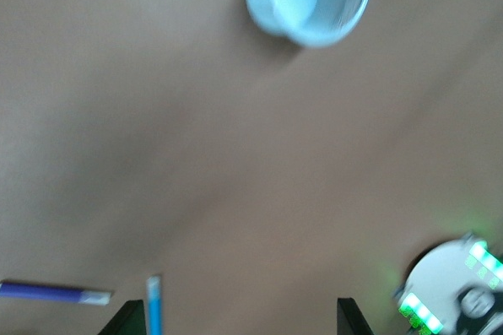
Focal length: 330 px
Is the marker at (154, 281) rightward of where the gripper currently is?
nope
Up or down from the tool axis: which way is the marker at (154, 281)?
In the tool frame, pointing straight at the marker at (154, 281) requires the gripper to move down.
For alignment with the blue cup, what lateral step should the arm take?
The sideways correction needed to align the end effector with the blue cup is 2.7 inches to the right.
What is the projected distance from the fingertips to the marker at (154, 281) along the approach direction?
The gripper's remaining advance to be level with the marker at (154, 281) is 11.3 inches.
